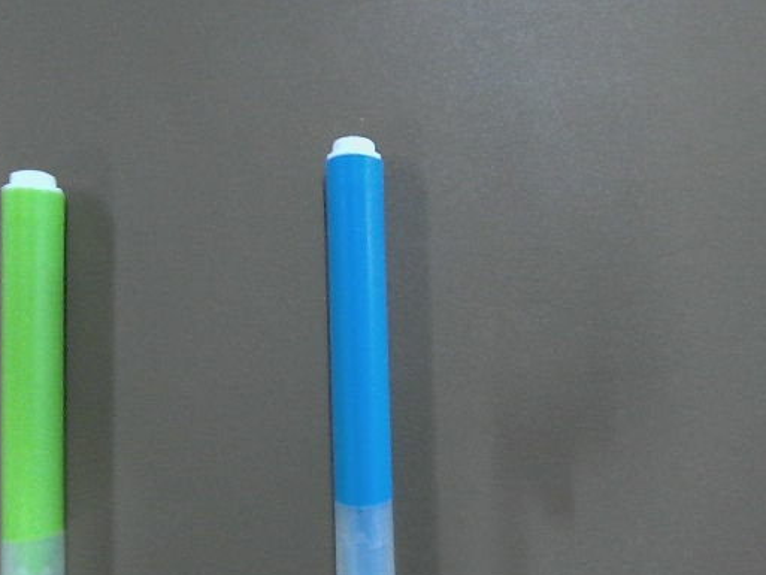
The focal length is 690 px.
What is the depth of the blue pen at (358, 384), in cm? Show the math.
Physical size ≈ 1.5 cm
Edges: (332, 385), (387, 383)
Size in pixels = sqrt((387 - 332)^2 + (385 - 383)^2) = 55 px
Depth = focal length * physical size / size in pixels = 690 * 1.5 / 55 = 18.8 cm
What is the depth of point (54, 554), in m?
0.185
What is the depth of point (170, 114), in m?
0.205
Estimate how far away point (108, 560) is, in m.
0.192
